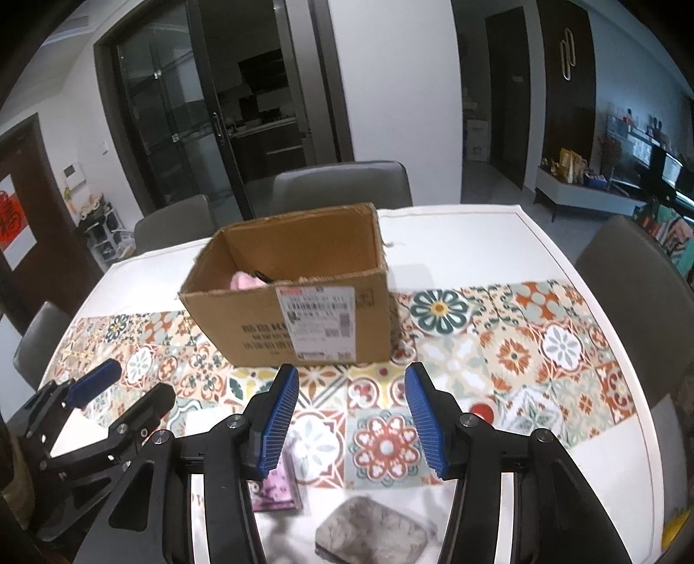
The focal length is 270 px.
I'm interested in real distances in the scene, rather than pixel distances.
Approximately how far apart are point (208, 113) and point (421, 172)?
50.15 inches

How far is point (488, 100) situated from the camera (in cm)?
231.8

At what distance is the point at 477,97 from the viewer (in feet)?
7.738

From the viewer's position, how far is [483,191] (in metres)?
2.252

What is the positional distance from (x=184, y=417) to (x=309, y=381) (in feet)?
0.656

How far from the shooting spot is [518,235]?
49.3 cm

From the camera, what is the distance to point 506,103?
6.591ft

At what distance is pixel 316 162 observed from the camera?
4.856ft

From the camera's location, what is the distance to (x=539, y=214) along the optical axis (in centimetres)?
187.6

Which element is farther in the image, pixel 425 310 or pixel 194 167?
pixel 194 167

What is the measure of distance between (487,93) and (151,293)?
3.755m

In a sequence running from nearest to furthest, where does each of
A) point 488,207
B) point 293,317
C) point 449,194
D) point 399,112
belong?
point 293,317 → point 488,207 → point 399,112 → point 449,194

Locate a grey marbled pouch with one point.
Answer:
(375, 534)

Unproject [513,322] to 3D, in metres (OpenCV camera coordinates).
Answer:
(0.241, 0.036, 0.344)

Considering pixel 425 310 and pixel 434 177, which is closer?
pixel 425 310

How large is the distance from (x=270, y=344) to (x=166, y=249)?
26.56 inches

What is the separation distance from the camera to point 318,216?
0.342 m

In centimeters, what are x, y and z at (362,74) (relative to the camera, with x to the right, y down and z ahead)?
(5.3, -106.3, 93.6)
